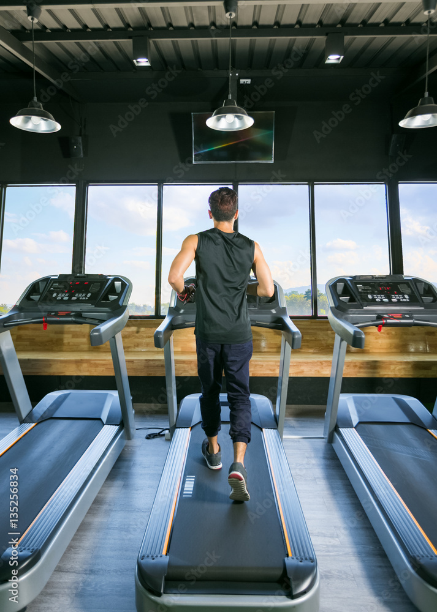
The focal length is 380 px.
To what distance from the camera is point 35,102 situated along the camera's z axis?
3496 millimetres

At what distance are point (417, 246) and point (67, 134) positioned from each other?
15.7 ft

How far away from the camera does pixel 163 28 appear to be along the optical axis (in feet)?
12.7

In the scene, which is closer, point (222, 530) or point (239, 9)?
point (222, 530)

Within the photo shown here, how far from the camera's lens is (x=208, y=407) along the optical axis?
219 cm

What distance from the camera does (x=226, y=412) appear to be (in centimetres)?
331

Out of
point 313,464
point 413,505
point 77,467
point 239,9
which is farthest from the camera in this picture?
point 239,9

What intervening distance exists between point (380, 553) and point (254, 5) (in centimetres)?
443

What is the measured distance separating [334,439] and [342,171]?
339 centimetres

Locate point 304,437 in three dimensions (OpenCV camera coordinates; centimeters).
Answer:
(77, 117, 338)

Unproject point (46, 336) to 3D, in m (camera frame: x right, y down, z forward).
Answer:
(-2.16, 0.39, 4.75)

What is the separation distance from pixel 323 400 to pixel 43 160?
15.3 ft

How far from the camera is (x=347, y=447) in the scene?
276cm

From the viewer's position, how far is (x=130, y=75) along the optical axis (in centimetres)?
447

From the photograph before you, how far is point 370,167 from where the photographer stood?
486cm

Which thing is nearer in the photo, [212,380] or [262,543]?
[262,543]

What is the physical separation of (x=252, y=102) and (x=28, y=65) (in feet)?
8.85

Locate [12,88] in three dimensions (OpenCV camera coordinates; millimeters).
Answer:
(-2614, -2766, 4805)

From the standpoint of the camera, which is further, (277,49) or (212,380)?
(277,49)

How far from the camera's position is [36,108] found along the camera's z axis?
346 centimetres

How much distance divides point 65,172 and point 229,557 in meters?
4.84

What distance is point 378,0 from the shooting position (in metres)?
3.24

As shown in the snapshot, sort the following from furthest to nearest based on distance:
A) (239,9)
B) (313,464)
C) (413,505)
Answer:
(239,9) > (313,464) > (413,505)
